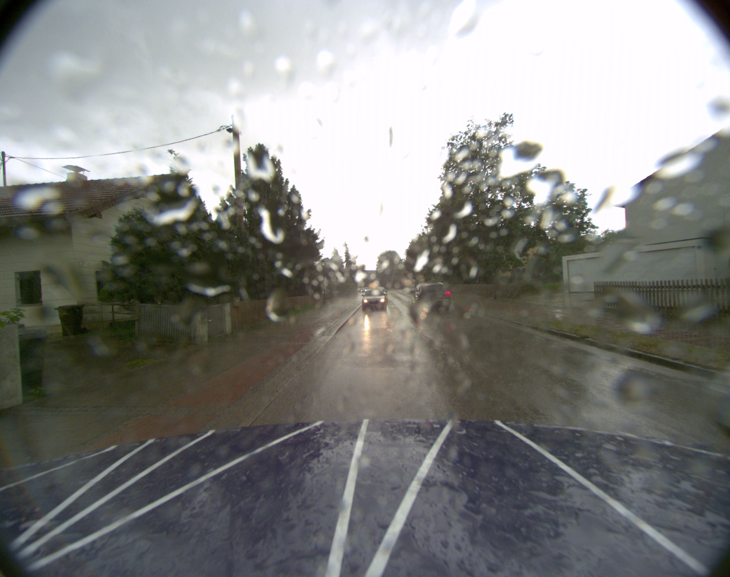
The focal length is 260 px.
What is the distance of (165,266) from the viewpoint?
24.0 feet

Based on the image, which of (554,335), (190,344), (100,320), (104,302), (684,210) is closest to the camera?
(190,344)

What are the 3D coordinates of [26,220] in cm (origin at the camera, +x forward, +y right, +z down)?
(779, -1033, -215)

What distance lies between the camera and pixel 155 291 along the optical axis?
25.3 feet

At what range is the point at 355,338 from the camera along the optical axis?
8522 mm

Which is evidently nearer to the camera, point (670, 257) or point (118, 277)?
point (118, 277)

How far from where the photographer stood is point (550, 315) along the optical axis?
35.4ft

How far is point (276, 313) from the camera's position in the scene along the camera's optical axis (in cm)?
1274

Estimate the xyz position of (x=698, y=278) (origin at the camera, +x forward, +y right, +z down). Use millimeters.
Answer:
(12640, 16383, -617)

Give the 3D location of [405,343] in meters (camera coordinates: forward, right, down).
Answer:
(7.50, 1.15, 1.52)

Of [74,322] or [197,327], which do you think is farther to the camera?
[74,322]

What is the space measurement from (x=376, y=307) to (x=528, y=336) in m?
10.8

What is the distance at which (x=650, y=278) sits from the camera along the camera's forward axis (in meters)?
14.2

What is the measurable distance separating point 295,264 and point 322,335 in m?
9.84

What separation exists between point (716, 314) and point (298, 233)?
17.3 meters

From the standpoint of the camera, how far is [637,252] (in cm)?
1455

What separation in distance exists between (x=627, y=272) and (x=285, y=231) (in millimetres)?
20015

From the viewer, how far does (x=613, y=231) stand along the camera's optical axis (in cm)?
5447

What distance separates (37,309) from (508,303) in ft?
72.6

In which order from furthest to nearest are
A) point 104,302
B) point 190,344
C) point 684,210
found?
point 684,210 → point 104,302 → point 190,344

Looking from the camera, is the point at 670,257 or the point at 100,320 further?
the point at 670,257

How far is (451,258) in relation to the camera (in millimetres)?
27601

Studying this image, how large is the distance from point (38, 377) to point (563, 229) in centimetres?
2646
